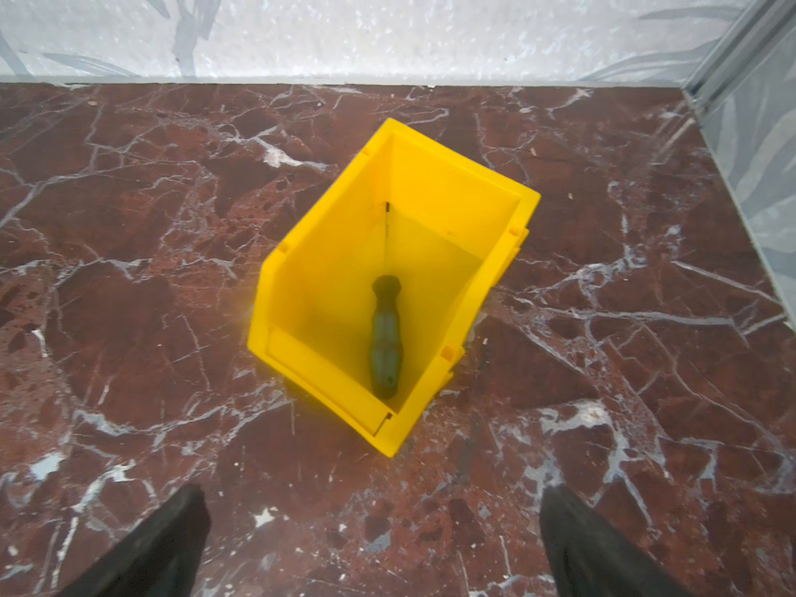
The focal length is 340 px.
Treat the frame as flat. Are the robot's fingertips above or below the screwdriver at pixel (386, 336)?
In the frame, the robot's fingertips are below the screwdriver at pixel (386, 336).

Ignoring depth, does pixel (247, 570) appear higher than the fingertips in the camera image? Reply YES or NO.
NO.

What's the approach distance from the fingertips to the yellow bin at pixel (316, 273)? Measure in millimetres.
181 millimetres or so.

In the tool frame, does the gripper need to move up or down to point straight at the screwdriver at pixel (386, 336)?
Shift down.

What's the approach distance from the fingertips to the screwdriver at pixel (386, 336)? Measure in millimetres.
146 millimetres or so.

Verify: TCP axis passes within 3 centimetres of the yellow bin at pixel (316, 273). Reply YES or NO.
NO

